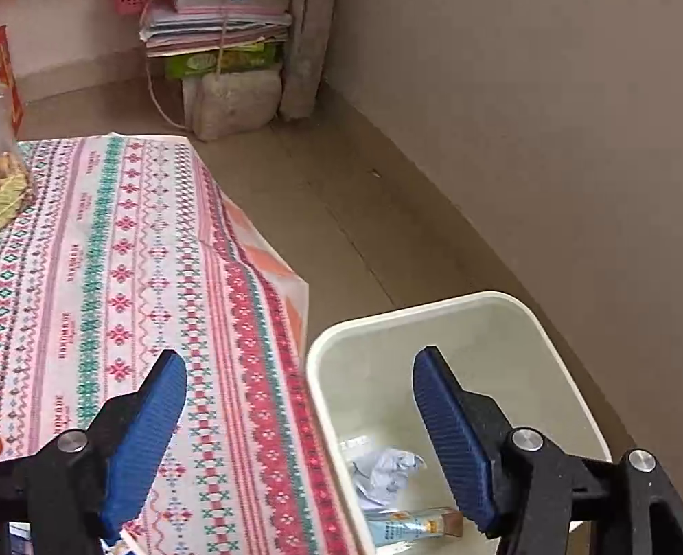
- closer to viewer the surface at (444, 275) vs the surface at (471, 327): The surface at (471, 327).
- closer to viewer the surface at (621, 363) vs the surface at (435, 409): The surface at (435, 409).
- closer to viewer the surface at (603, 8) vs the surface at (593, 299): The surface at (603, 8).
